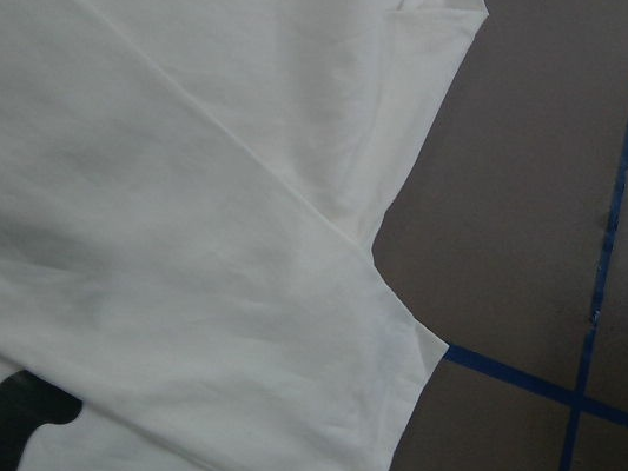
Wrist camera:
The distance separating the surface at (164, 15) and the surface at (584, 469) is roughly 36.7 centimetres.
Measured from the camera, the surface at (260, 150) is 26.1 centimetres away.
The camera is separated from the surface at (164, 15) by 24.7 centimetres.
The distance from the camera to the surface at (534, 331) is 34.1 centimetres.
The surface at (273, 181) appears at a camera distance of 26.3 centimetres.
